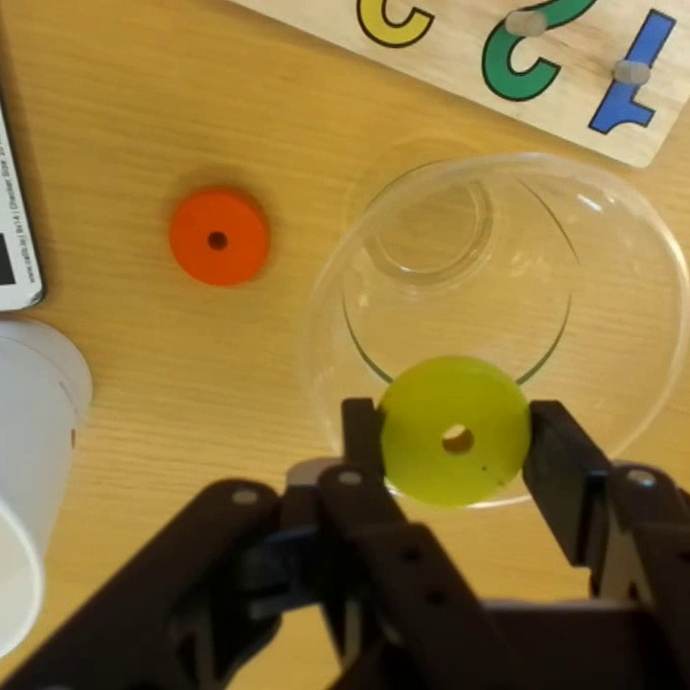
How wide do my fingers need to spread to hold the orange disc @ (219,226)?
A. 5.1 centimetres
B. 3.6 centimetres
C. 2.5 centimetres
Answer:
B
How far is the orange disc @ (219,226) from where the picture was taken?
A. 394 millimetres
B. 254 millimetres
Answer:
B
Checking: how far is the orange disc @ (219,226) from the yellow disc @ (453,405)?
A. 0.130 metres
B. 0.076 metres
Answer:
A
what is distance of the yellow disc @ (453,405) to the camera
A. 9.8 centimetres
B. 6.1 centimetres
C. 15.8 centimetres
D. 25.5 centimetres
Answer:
C
